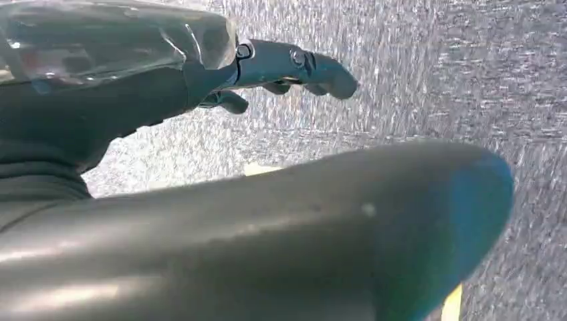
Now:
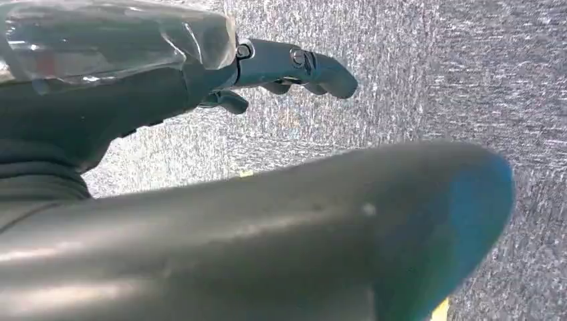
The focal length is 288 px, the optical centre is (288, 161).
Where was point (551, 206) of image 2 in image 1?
[565, 182]
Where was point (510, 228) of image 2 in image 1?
[523, 208]
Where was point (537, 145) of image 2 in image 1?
[549, 119]
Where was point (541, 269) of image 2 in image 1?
[558, 249]
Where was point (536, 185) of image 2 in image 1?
[549, 161]
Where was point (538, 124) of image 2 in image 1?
[549, 97]
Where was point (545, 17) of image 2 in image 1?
out of view
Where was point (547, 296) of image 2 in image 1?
[565, 277]
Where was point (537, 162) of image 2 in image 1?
[549, 137]
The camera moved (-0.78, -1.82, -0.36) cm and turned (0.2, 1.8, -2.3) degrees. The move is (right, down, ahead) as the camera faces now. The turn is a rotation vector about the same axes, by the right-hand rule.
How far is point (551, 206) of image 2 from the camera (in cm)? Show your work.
Same point in image 1: (565, 182)
Lens distortion: small
Without the rotation = (565, 182) rotated by (-0.2, -1.8, 2.3) degrees = (547, 193)
Parallax in y = 193 − 206 = -13 px
Pixels from centre = 193 − 161 = 32 px
Depth = (focal length × move down − pixels from centre × move ahead) ÷ parallax = (288 × (-1.82) − 32 × (-0.36)) ÷ (-13) = (-524.16 − (-11.52)) ÷ (-13) = -512.64 ÷ (-13) = 39.4 cm
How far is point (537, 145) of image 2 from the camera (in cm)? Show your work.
Same point in image 1: (549, 119)
Lens distortion: small
Without the rotation = (549, 119) rotated by (-0.2, -1.8, 2.3) degrees = (534, 131)
Parallax in y = 131 − 145 = -14 px
Pixels from centre = 131 − 161 = -30 px
Depth = (focal length × move down − pixels from centre × move ahead) ÷ parallax = (288 × (-1.82) − (-30) × (-0.36)) ÷ (-14) = (-524.16 − 10.8) ÷ (-14) = -534.96 ÷ (-14) = 38.2 cm
